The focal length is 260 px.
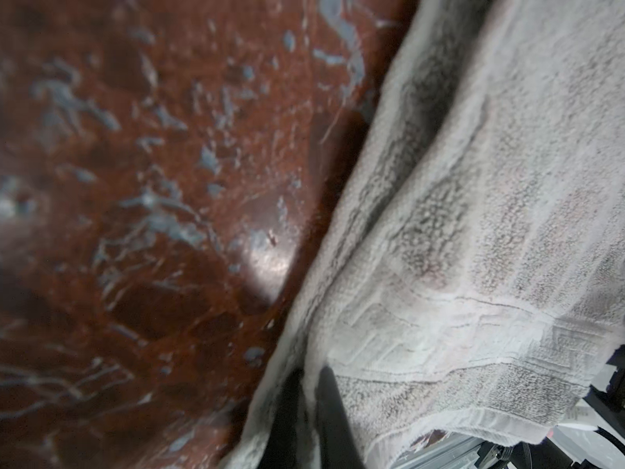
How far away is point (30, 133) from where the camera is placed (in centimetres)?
4.1

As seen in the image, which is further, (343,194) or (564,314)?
(564,314)

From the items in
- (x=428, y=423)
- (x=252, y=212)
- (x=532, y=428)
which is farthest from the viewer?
(x=532, y=428)

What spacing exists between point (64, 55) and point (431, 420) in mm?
207

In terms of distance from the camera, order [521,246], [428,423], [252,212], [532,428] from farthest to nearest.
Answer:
1. [532,428]
2. [428,423]
3. [521,246]
4. [252,212]

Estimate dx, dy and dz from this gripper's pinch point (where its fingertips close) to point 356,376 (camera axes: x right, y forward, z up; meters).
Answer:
(0.018, 0.015, -0.004)

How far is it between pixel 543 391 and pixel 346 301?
213 mm

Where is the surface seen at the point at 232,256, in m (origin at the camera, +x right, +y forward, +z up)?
(-0.020, 0.067, -0.005)

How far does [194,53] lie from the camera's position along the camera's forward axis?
0.047 meters

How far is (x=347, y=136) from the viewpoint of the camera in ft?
0.225

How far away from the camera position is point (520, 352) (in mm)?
180

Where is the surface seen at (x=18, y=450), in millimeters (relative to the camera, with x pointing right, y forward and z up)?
(-67, 60, -46)

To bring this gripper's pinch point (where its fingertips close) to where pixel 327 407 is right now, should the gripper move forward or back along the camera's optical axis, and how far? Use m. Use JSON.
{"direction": "back", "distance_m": 0.021}

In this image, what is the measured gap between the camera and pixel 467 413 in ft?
0.592

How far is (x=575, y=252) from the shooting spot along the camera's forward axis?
0.140 metres

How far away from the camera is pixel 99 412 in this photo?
0.066m

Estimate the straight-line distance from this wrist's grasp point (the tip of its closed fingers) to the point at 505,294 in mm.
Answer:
101

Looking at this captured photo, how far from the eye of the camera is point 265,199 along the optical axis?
0.065 metres

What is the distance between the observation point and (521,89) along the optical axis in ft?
0.242

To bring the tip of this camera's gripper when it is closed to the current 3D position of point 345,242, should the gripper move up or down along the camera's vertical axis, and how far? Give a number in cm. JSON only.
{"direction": "up", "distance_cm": 4.8}

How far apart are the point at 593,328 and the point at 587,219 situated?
11.5cm

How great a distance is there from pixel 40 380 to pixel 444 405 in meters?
0.184

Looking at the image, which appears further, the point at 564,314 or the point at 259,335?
the point at 564,314

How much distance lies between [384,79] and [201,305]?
0.235 ft

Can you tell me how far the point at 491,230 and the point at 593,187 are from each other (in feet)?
0.221

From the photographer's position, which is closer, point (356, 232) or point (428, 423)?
point (356, 232)

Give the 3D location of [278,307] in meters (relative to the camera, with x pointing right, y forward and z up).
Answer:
(-0.010, 0.081, -0.021)
